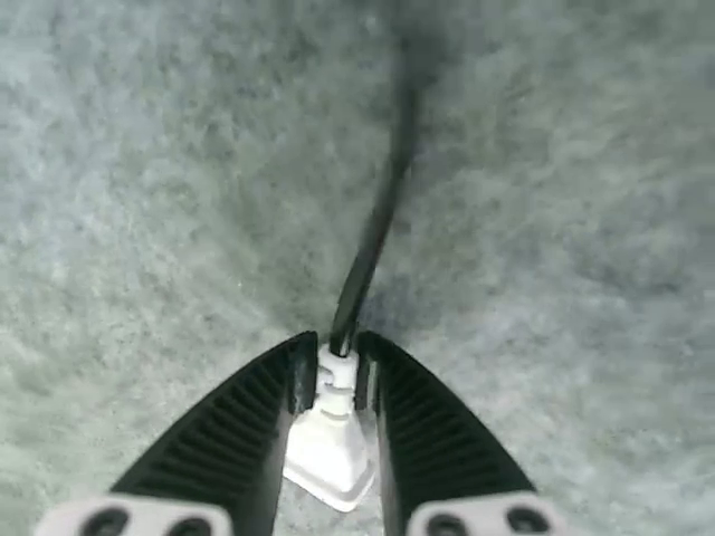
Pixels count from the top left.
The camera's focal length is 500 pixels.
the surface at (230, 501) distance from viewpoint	7.8cm
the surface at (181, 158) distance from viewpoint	11.0cm
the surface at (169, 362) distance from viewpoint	13.2cm
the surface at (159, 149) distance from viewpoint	11.0cm
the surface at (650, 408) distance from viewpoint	12.4cm
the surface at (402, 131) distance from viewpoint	10.4cm
